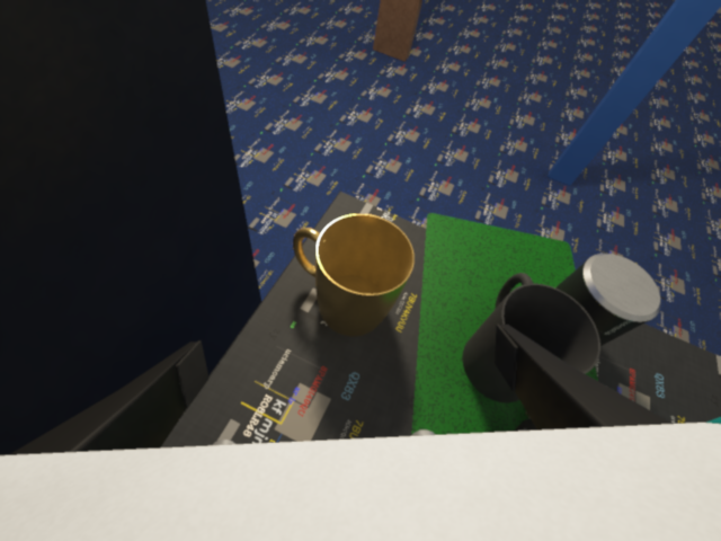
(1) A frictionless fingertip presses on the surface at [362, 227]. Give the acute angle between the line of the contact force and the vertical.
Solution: 89°
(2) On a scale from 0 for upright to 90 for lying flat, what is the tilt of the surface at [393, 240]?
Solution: 1°
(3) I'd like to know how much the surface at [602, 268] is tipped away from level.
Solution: 0°
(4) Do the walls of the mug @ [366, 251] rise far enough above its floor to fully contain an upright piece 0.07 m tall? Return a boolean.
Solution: true
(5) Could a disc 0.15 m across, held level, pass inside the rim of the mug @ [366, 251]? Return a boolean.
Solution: false
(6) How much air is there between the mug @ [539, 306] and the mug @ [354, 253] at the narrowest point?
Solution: 0.08 m
